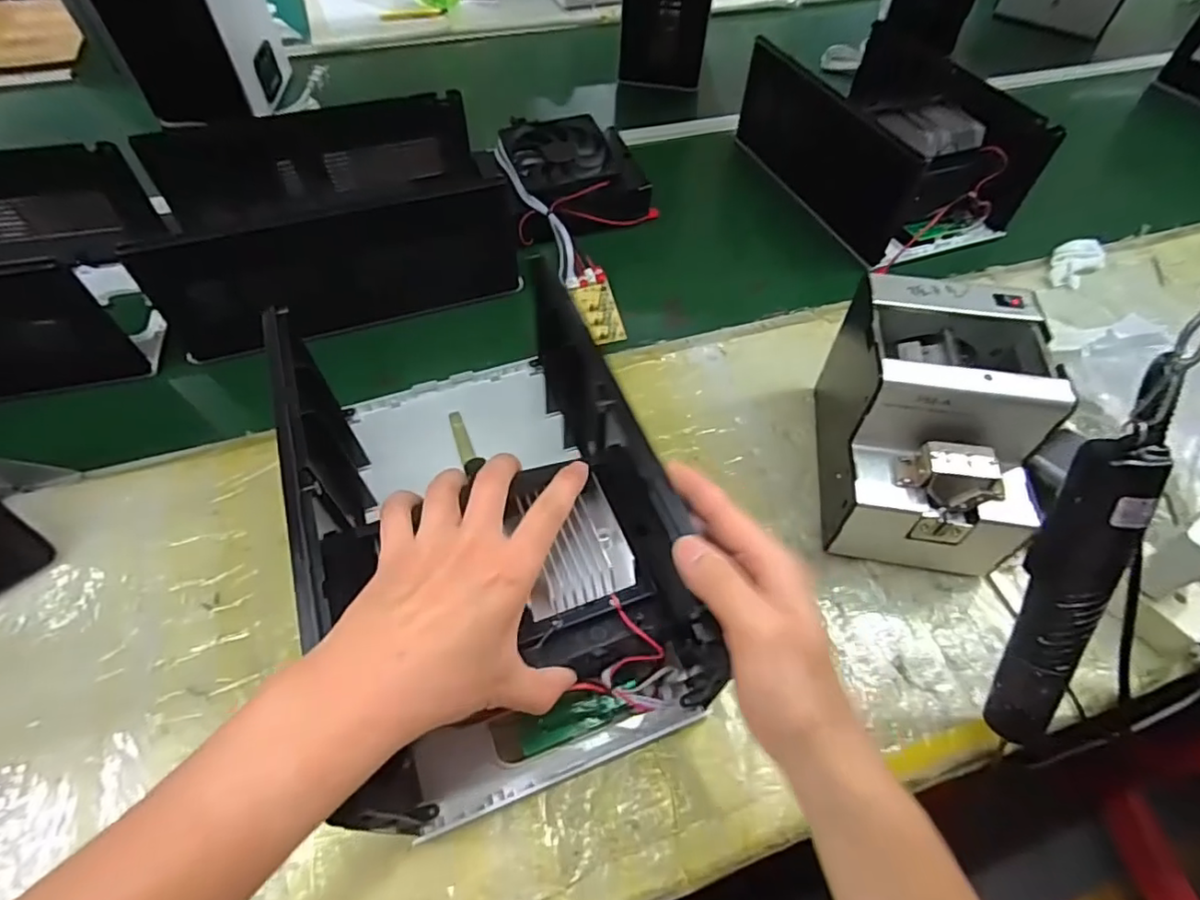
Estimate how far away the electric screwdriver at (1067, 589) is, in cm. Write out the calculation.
Opposite edges: (1138, 435), (994, 731)
True size across the view ≈ 18.7 cm
Apparent size = √((1138 − 994)² + (731 − 435)²) = 329 px
Focal length ≈ 590 px
Depth = focal length × true size ÷ apparent size = 590 × 18.7 ÷ 329 = 33.5 cm
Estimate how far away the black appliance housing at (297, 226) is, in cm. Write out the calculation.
Opposite edges: (122, 256), (506, 196)
True size across the view ≈ 41.2 cm
Apparent size = √((506 − 122)² + (256 − 196)²) = 389 px
Depth = focal length × true size ÷ apparent size = 590 × 41.2 ÷ 389 = 62.5 cm
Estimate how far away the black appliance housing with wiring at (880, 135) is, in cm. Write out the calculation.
Opposite edges: (749, 62), (1011, 220)
True size across the view ≈ 39.1 cm
Apparent size = √((1011 − 749)² + (220 − 62)²) = 306 px
Depth = focal length × true size ÷ apparent size = 590 × 39.1 ÷ 306 = 75.4 cm
